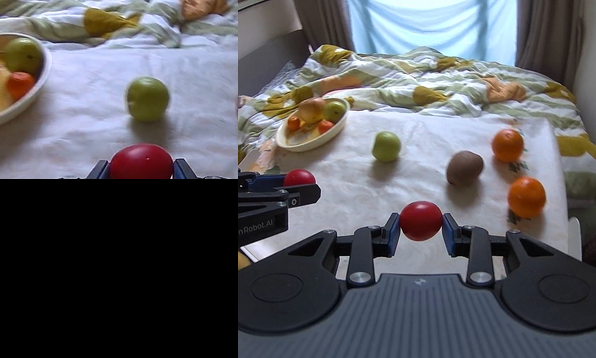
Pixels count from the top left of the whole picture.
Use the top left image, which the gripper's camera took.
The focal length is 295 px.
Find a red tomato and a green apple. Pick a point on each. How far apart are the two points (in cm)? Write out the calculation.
Red tomato: at (141, 172), depth ≈ 13.5 cm
Green apple: at (147, 99), depth ≈ 32.4 cm
Difference in the image plane ≈ 3.6 cm
Depth difference = 32.4 − 13.5 = 18.9 cm
Straight-line distance = √(difference in the image plane² + depth difference²) = √(3.6² + 18.9²) = 19.2 cm
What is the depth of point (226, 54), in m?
0.46
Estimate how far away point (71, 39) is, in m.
0.79
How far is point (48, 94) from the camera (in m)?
0.37
